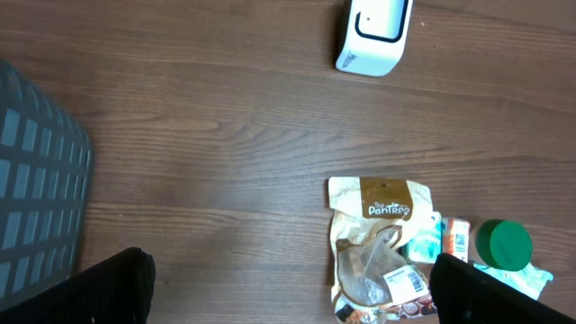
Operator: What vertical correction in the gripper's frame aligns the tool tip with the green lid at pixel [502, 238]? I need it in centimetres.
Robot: down: 18.3 centimetres
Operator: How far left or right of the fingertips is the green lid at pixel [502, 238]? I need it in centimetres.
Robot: right: 28.0 centimetres
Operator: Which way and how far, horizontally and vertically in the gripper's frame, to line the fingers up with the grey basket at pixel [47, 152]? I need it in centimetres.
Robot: left: 21.3 centimetres / down: 3.2 centimetres
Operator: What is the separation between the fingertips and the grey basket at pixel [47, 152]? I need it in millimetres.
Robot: 269 millimetres
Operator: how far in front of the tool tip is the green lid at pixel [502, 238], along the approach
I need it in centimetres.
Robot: 22.7 centimetres
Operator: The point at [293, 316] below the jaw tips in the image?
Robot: yes
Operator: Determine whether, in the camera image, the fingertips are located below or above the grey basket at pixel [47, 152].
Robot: below
